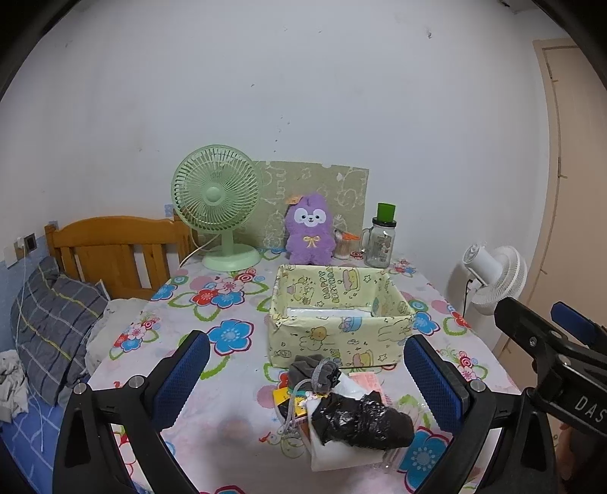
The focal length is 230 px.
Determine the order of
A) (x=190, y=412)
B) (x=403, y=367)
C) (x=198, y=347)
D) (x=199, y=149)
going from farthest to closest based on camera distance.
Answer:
(x=199, y=149)
(x=403, y=367)
(x=190, y=412)
(x=198, y=347)

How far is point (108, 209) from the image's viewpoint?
653 mm

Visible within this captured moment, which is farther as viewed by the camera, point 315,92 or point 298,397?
point 315,92

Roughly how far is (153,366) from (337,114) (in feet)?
2.568

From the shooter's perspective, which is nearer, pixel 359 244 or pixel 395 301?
pixel 395 301

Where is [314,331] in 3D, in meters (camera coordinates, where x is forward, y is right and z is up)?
(0.280, 0.011, -0.082)

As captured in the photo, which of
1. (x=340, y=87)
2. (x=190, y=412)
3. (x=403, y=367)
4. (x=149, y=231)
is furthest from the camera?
(x=149, y=231)

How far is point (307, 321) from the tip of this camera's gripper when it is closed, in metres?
0.148

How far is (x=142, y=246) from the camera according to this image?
71.1 centimetres

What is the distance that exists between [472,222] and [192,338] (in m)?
1.031

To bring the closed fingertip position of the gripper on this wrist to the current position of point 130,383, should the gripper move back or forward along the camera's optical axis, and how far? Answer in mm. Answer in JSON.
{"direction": "back", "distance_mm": 72}

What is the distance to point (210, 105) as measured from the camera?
0.568 metres

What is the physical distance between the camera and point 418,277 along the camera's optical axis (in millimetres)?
625

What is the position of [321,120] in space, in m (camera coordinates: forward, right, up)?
(0.621, 0.048, 0.446)

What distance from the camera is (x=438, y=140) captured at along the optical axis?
2.127 feet

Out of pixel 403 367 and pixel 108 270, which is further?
pixel 108 270

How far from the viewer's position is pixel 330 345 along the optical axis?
294 millimetres

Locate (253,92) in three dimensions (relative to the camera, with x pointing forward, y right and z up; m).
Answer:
(0.566, -0.162, 0.533)

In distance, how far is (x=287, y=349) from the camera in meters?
0.294

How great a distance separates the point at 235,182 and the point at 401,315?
1.399 ft

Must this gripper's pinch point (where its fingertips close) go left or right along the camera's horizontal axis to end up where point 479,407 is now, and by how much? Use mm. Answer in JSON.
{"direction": "right", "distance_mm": 57}

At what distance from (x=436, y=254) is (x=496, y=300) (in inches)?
12.19

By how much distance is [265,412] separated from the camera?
24.7 centimetres

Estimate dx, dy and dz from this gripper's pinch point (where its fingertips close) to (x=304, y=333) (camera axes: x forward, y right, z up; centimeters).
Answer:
(15.2, -0.1, -5.0)

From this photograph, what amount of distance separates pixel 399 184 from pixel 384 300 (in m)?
0.502

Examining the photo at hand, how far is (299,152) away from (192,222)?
1.257 feet

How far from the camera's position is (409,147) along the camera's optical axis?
2.172ft
